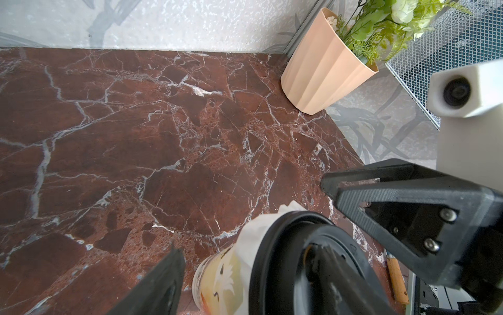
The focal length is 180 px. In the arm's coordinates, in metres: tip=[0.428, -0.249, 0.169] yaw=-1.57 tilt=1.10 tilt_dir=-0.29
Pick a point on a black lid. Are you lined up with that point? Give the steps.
Black lid: pixel (283, 292)
Where the gripper would land if it went straight down: (250, 256)
Error right in the picture ≈ 0.009 m
Error up in the picture ≈ -0.014 m
Picture right, in the arm's axes = (cos(yaw), sin(yaw)) = (cos(-1.57), sin(-1.57)) = (0.001, -1.000)
Picture up, in the arm's axes = (-sin(yaw), cos(yaw)) = (1.000, 0.001)
Move = error right × picture right + error up × picture up = 0.009 × (0.001, -1.000) + (-0.014) × (1.000, 0.001) = (-0.014, -0.009) m
Goal = tip + move = (0.428, -0.249) + (-0.014, -0.009) = (0.414, -0.258) m
Distance to move = √((-0.014)² + (-0.009)²) = 0.017 m
Lined up (within 0.02 m)? 0.017 < 0.02, so yes
